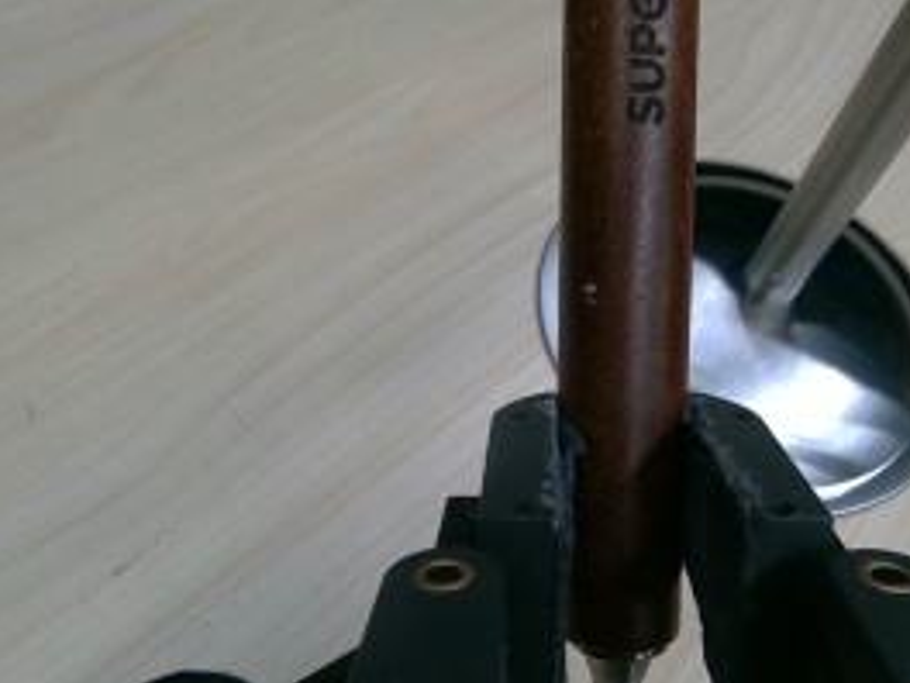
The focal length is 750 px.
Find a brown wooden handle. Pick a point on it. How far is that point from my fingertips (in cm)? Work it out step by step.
Where the fingertips would meet: at (619, 460), depth ≈ 11.4 cm
Brown wooden handle: at (629, 112), depth ≈ 9.1 cm
Forward = object depth − fingertip depth = 9.1 − 11.4 = -2.3 cm
Right of the fingertips ≈ -0.1 cm
Down from the fingertips ≈ -4.4 cm
Distance = √(forward² + right² + down²) = √((-2.3)² + (-0.1)² + (-4.4)²) = 5.0 cm
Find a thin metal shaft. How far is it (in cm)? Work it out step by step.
Location: (856, 163)
Edges: (833, 125), (886, 163)
Size in pixels = √((886 − 833)² + (163 − 125)²) = 65 px
True size ≈ 1.7 cm
Distance from the camera = focal length × true size ÷ size in pixels = 750 × 1.7 ÷ 65 = 19.6 cm
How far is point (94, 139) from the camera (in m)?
0.244
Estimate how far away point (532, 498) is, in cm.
7.8
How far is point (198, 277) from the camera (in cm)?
22.6
